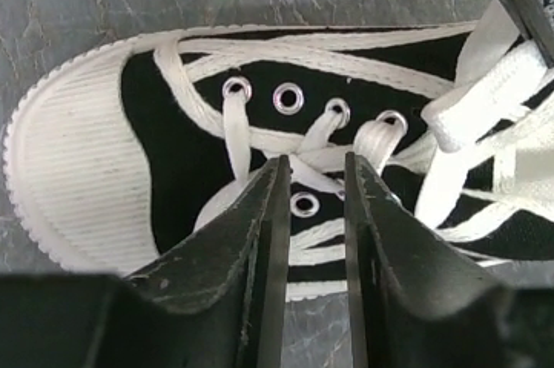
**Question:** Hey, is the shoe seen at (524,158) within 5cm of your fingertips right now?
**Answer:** No.

